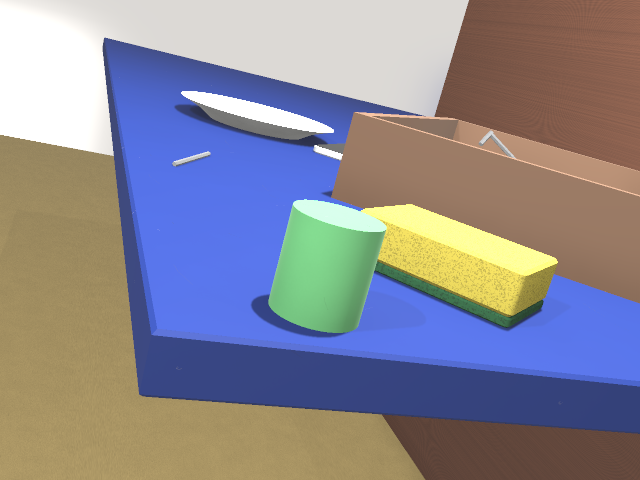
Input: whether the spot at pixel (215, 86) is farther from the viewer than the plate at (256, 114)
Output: Yep
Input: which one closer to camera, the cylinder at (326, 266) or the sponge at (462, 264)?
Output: cylinder
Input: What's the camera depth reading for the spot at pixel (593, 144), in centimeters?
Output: 155.0
